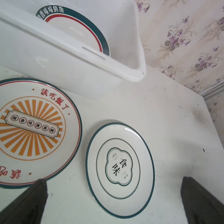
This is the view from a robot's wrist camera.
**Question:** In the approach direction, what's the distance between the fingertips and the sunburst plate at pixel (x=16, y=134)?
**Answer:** 12 centimeters

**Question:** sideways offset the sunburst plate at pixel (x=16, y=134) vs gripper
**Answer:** 16 centimeters left

